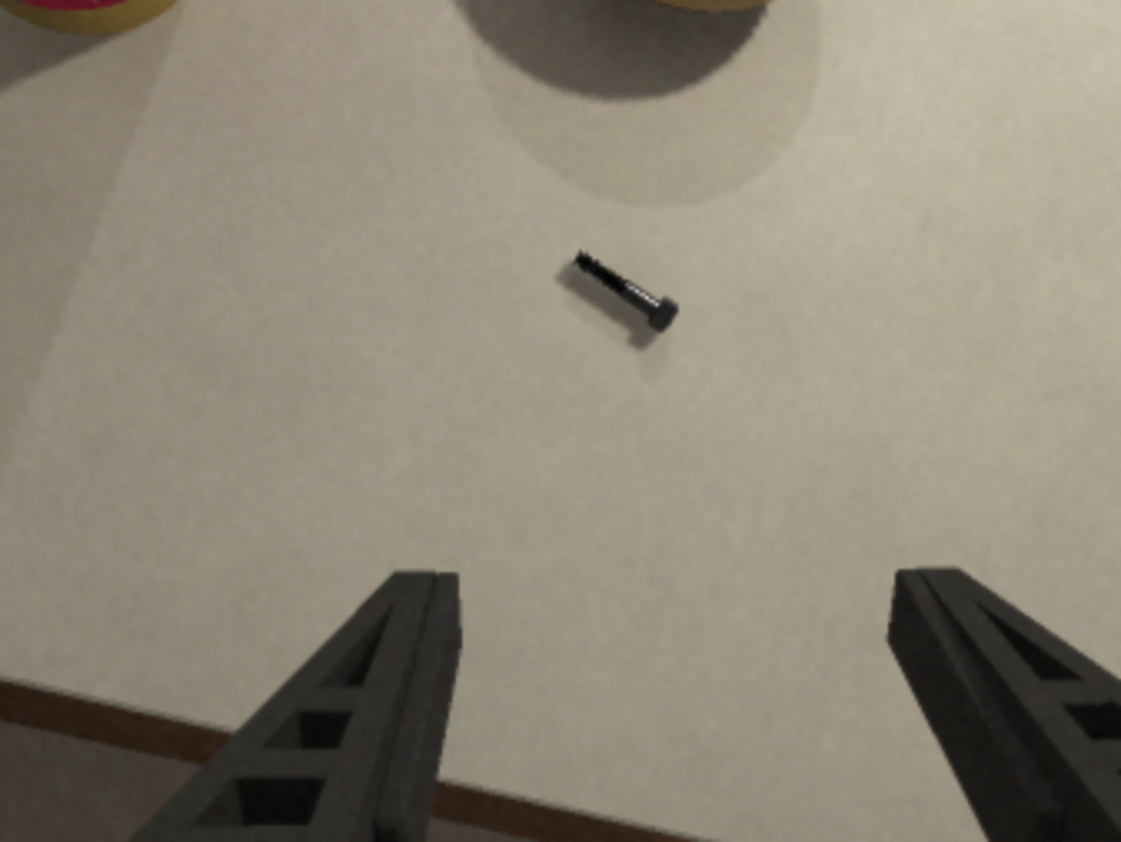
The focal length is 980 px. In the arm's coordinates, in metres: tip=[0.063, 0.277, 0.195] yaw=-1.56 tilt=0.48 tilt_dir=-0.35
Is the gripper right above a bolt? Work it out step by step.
Bolt: at (630, 294)
Spot straight below the gripper: (495, 524)
Gap right in the picture ≈ 0.040 m
Gap up in the picture ≈ 0.070 m
Picture right, in the arm's axes = (cos(yaw), sin(yaw)) = (cos(-1.56), sin(-1.56)) = (0.011, -1.000)
Picture up, in the arm's axes = (-sin(yaw), cos(yaw)) = (1.000, 0.011)
Move = gap right * picture right + gap up * picture up = 0.040 * (0.011, -1.000) + 0.070 * (1.000, 0.011) = (0.070, -0.039) m
New position = tip + move = (0.063, 0.277) + (0.070, -0.039) = (0.133, 0.238) m
Length of the move = sqrt(0.070^2 + (-0.039)^2) = 0.080 m
Lined up (within 0.02 m)? 0.080 >= 0.02, so no
